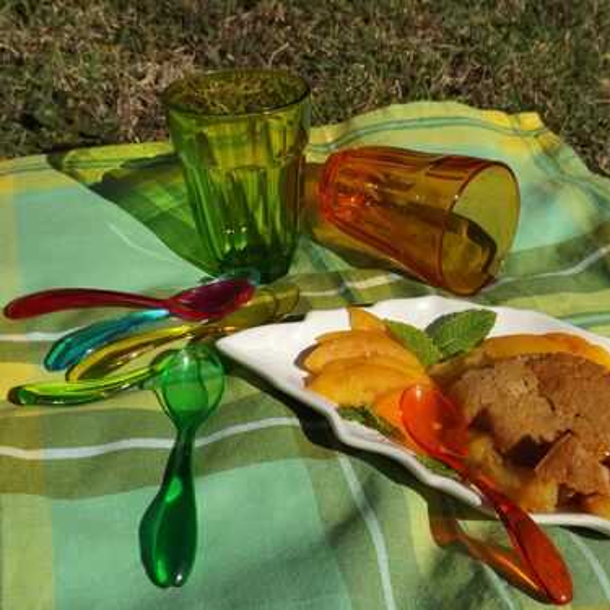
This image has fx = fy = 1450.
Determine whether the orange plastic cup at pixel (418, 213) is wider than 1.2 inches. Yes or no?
Yes
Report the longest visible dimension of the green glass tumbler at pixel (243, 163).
4.6 inches
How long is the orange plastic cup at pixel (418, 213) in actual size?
4.6 inches
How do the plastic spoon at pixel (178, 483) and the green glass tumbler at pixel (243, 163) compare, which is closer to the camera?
The plastic spoon
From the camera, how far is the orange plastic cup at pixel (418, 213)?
31.8 inches
